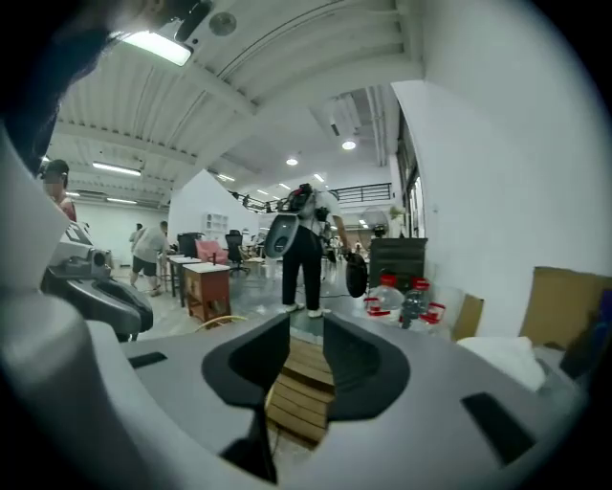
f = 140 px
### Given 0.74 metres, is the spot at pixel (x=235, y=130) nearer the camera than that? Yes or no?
No

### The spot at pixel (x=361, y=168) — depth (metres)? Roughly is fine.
It's 6.34 metres away.

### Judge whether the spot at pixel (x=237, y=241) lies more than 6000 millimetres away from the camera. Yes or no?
No

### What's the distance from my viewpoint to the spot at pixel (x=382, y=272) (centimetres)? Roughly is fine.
Roughly 117 centimetres.

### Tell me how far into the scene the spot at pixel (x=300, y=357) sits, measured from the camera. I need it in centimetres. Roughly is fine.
About 95 centimetres from the camera.

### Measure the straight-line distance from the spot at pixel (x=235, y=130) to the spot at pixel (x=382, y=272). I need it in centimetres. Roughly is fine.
Roughly 259 centimetres in a straight line.

